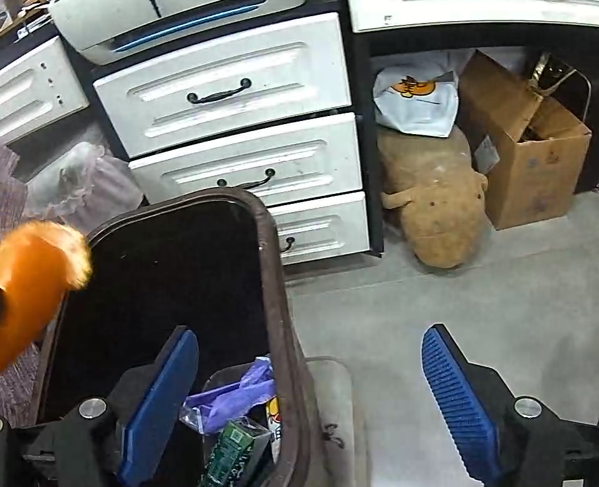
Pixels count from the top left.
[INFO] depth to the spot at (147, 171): 0.69 metres
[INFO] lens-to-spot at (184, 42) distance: 0.53 metres
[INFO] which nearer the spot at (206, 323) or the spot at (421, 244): the spot at (206, 323)
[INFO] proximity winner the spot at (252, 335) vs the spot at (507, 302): the spot at (252, 335)
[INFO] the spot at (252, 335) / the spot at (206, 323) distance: 0.06 metres
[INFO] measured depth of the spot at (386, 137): 0.84 metres
